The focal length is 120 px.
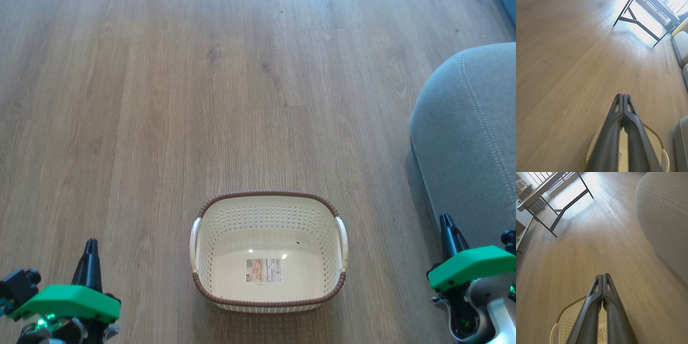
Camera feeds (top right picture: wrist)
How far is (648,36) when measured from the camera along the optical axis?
5.484ft

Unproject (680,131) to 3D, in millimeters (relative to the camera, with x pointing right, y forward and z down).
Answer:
(479, 642, 284)

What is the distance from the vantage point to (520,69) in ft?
1.930

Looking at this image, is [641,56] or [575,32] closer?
[575,32]

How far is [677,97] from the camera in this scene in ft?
3.531

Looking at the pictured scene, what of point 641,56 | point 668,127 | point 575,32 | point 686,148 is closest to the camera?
point 686,148

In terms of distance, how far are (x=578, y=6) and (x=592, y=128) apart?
1.128 metres

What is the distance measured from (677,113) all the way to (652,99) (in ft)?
1.002

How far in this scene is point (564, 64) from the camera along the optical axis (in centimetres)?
70.5

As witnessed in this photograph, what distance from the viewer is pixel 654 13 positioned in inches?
107.86

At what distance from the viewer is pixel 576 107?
1.926 ft

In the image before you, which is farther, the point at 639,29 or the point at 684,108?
the point at 639,29

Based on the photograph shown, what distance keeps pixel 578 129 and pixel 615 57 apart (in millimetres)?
645

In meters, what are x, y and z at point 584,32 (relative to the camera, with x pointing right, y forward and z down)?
(-0.134, 0.961, -0.427)

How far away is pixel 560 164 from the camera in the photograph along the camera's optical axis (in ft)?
1.455

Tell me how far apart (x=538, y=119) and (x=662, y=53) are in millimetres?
1640

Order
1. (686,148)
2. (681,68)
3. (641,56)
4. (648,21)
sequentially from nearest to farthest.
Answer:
1. (686,148)
2. (641,56)
3. (681,68)
4. (648,21)

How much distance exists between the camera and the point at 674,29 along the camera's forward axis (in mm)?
2424

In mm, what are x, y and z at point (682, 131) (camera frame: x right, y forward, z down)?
(480, 624, 278)

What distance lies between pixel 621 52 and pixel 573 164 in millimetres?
881

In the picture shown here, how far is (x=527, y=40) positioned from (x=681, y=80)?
1591 millimetres

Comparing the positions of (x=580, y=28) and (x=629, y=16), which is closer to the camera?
(x=580, y=28)

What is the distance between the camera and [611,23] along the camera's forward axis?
4.190 feet
